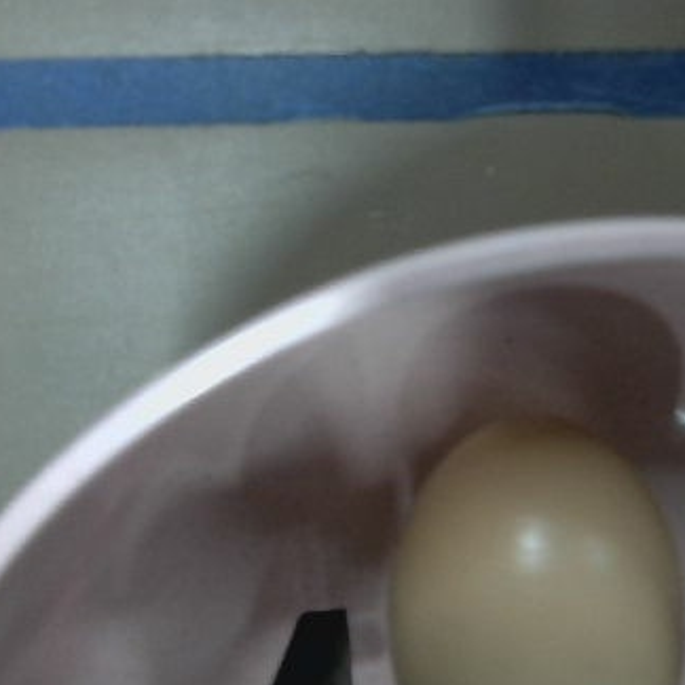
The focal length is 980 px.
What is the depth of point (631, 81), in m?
0.147
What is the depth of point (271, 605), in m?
0.158
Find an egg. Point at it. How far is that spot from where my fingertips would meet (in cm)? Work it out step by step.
Where the fingertips would meet: pixel (563, 656), depth ≈ 16.0 cm
Egg: pixel (535, 588), depth ≈ 13.1 cm
Ahead = object depth - fingertip depth = 13.1 - 16.0 = -2.9 cm
Right of the fingertips ≈ -0.6 cm
Down from the fingertips ≈ -2.0 cm
Distance = sqrt(ahead^2 + right^2 + down^2) = sqrt((-2.9)^2 + (-0.6)^2 + (-2.0)^2) = 3.6 cm
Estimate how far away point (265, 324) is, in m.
0.151
